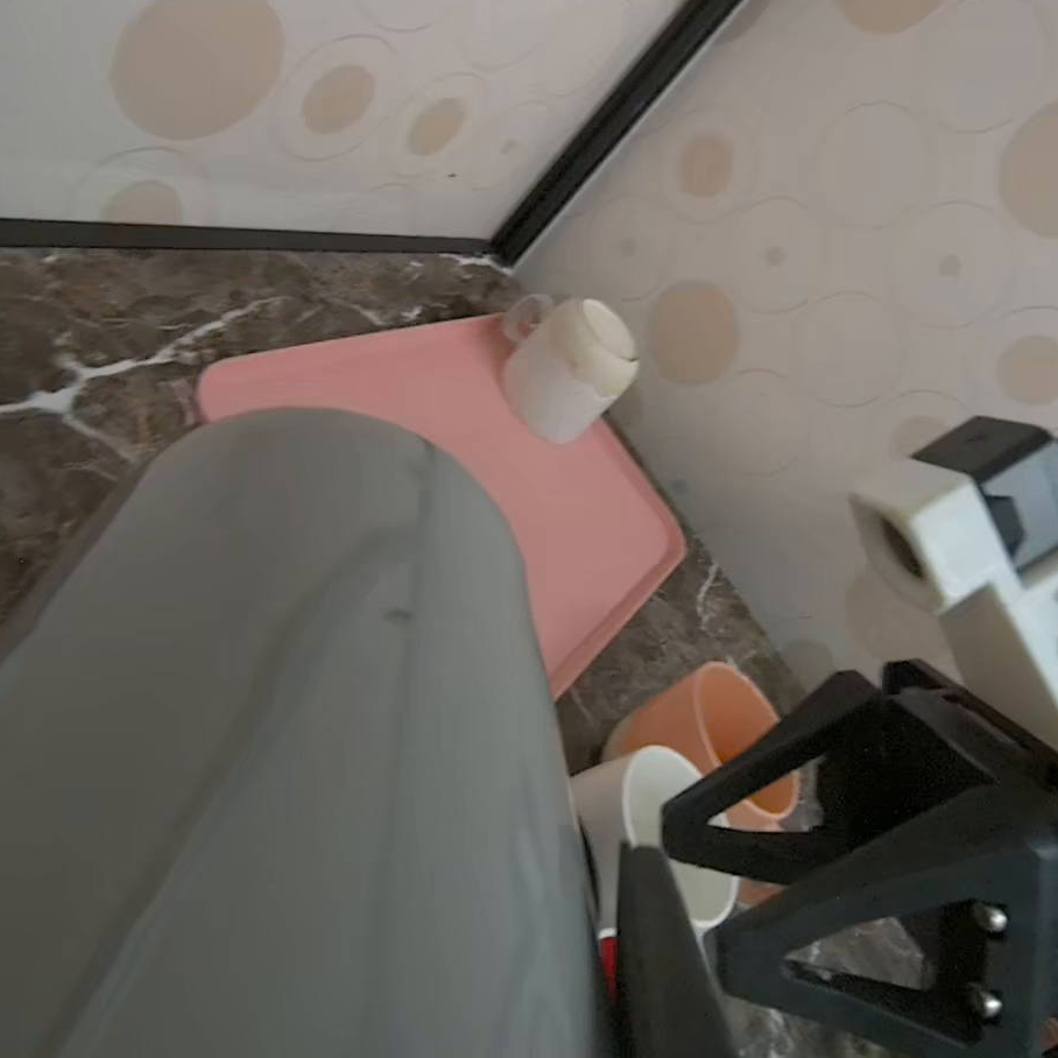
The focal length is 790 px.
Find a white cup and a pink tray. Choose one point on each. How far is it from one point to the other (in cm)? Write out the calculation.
White cup: pixel (572, 362), depth ~ 63.4 cm
Pink tray: pixel (595, 527), depth ~ 65.0 cm
Gap across the image ~ 12.7 cm
Depth gap = 65.0 - 63.4 = 1.6 cm
Distance = sqrt(gap across the image**2 + depth gap**2) = sqrt(12.7**2 + 1.6**2) = 12.8 cm
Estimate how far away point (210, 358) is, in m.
0.472
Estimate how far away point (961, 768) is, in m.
0.213
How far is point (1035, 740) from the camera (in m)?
0.214
